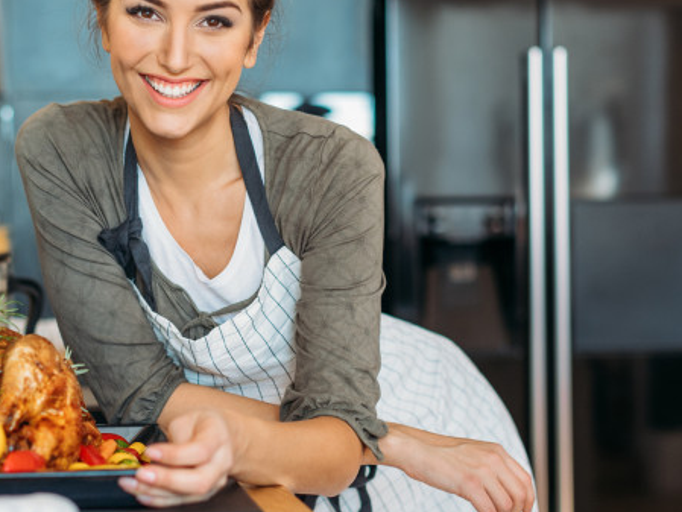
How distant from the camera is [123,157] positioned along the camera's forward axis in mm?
1337

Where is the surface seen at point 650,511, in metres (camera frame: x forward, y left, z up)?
(3.47, -0.95, -0.78)

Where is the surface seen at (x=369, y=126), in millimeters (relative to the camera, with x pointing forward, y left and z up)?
(3499, -89, 407)

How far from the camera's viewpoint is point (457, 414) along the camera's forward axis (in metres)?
1.69

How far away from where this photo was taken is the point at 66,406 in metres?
0.84

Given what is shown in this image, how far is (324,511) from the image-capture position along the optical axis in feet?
4.28

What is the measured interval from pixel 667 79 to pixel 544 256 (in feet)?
2.28

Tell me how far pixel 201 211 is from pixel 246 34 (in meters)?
0.25

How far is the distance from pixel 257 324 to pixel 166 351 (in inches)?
5.3

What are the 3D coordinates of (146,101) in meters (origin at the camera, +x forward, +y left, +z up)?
(1.22, 0.22, 0.17)

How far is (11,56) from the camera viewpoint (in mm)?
3249

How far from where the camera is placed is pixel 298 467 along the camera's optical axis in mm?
982

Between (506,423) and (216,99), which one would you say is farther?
(506,423)

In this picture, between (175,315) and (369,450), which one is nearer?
(369,450)

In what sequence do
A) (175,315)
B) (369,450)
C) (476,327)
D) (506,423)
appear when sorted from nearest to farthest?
1. (369,450)
2. (175,315)
3. (506,423)
4. (476,327)

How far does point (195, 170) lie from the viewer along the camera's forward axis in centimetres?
137

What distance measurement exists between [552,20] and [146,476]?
293cm

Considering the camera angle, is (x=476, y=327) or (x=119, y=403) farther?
(x=476, y=327)

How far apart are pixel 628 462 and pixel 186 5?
8.76 ft

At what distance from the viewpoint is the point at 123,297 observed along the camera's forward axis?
120 cm

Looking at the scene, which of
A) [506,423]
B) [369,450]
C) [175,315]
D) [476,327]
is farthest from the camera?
[476,327]

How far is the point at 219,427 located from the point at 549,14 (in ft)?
9.36

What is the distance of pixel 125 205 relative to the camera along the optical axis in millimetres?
1311
